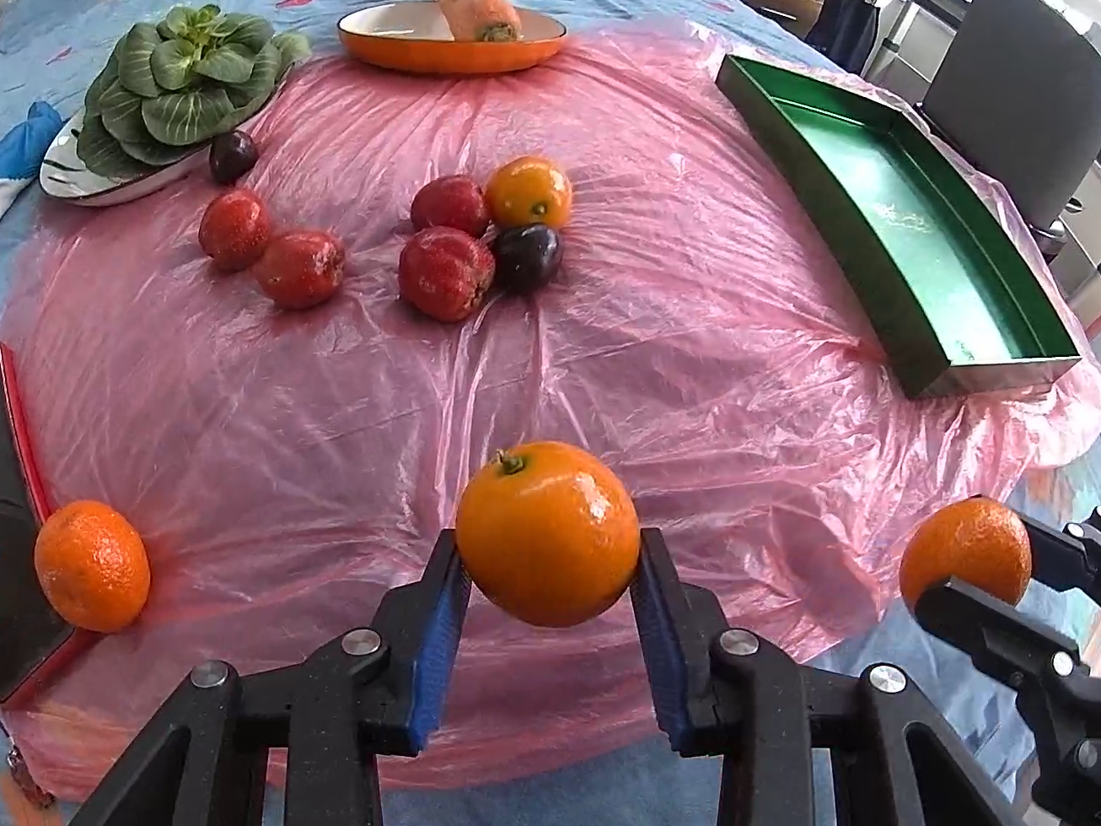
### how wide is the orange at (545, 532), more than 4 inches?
No

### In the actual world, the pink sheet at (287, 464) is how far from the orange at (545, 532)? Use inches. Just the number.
3.9

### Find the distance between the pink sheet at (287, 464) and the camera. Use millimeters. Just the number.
152

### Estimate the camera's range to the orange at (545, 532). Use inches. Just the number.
3.9

